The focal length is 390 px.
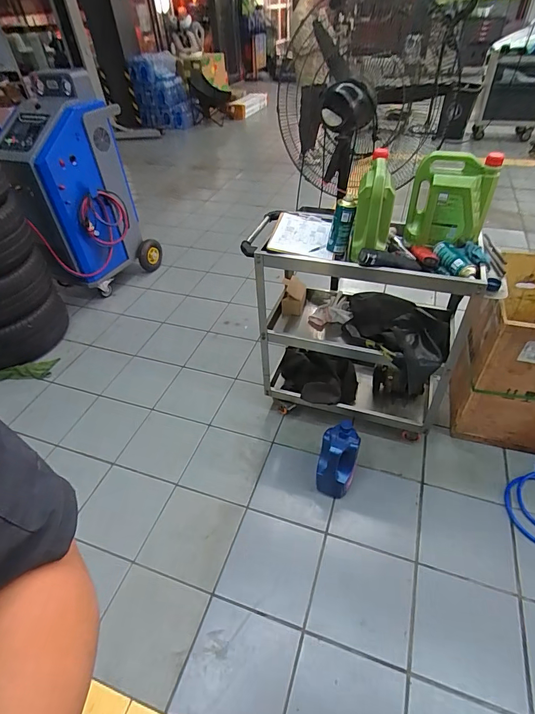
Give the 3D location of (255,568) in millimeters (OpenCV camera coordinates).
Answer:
(-41, 744, 1355)

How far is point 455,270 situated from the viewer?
115.8 centimetres

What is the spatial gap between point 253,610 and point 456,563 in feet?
2.357

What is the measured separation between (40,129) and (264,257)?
1835mm

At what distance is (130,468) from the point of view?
1658 millimetres

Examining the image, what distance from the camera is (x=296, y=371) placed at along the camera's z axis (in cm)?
181.2

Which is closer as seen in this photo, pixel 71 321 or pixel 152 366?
pixel 152 366

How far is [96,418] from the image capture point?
187.6 centimetres

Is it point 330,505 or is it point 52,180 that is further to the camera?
point 52,180

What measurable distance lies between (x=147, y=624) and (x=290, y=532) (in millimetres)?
548

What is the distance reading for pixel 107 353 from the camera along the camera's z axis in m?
2.290

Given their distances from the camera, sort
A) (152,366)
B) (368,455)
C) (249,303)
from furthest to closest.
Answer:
(249,303), (152,366), (368,455)

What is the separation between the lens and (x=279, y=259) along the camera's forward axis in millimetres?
1258

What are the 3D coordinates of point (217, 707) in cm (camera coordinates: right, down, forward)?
(-14.0, 98.9, 108.8)

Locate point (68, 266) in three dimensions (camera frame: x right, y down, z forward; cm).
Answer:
(-128.2, -58.3, 248.1)

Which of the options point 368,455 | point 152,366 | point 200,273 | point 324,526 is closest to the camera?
point 324,526

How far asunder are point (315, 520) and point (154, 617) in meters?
0.625

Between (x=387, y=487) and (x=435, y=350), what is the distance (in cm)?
57.7

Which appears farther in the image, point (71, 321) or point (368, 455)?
point (71, 321)

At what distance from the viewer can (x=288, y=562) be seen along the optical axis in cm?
136.2

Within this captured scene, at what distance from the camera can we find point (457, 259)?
3.791 feet

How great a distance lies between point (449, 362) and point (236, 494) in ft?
3.101

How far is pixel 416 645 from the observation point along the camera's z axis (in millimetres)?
1181
